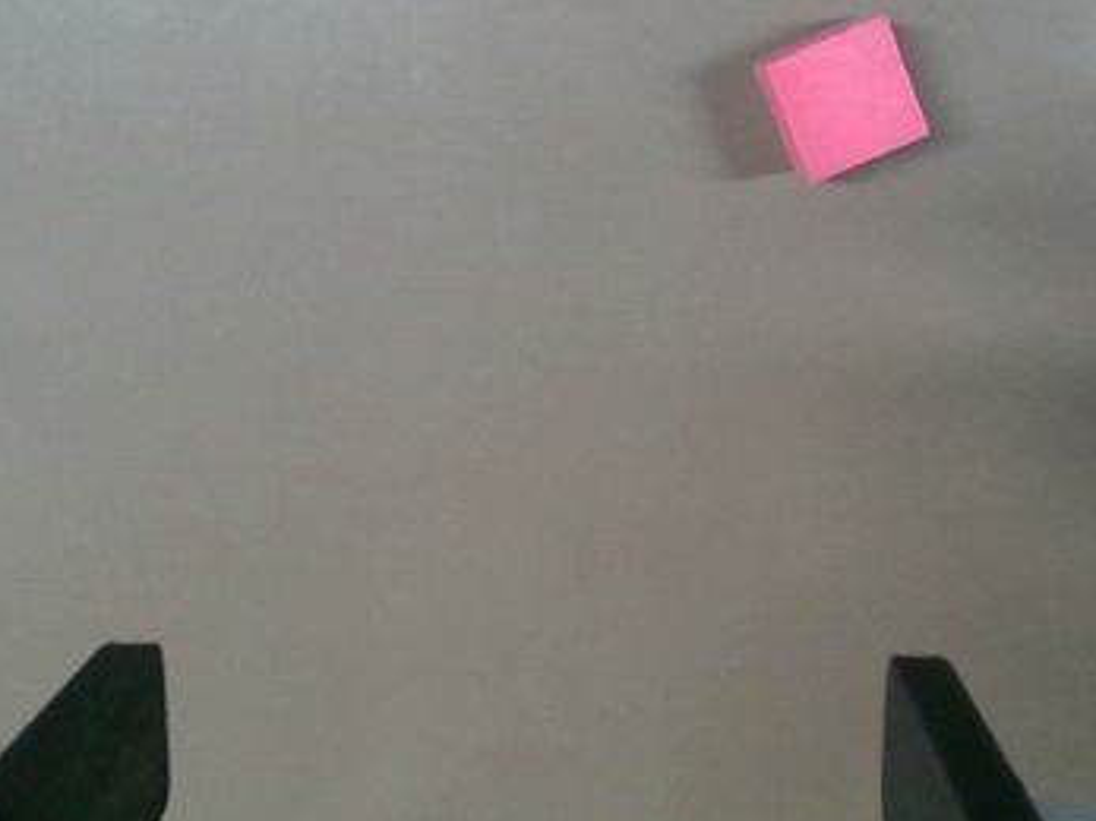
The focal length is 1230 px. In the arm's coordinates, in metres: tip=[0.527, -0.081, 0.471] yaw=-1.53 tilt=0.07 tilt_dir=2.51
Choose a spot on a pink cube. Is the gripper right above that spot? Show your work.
Pink cube: pixel (838, 96)
Spot straight below the gripper: (624, 250)
Error right in the picture ~ 0.101 m
Error up in the picture ~ 0.078 m
Picture right, in the arm's axes = (cos(yaw), sin(yaw)) = (cos(-1.53), sin(-1.53)) = (0.041, -0.999)
Picture up, in the arm's axes = (-sin(yaw), cos(yaw)) = (0.999, 0.041)
Move = error right * picture right + error up * picture up = 0.101 * (0.041, -0.999) + 0.078 * (0.999, 0.041) = (0.082, -0.098) m
Goal = tip + move = (0.527, -0.081) + (0.082, -0.098) = (0.609, -0.179) m
Length of the move = sqrt(0.082**2 + (-0.098)**2) = 0.128 m
Lined up (within 0.02 m)? 0.128 >= 0.02, so no
